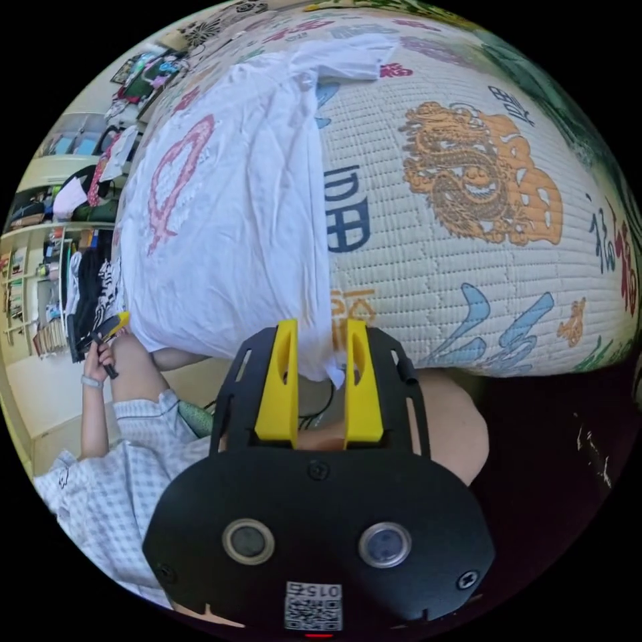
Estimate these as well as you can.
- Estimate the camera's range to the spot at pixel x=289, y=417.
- 6.4 cm
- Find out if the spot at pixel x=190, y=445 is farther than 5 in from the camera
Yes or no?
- yes
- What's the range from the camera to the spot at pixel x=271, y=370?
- 8.2 cm
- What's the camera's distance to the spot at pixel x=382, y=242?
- 15.1 cm
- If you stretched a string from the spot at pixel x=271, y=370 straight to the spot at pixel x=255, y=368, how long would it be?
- 0.8 cm
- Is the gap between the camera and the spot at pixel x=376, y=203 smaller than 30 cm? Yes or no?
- yes
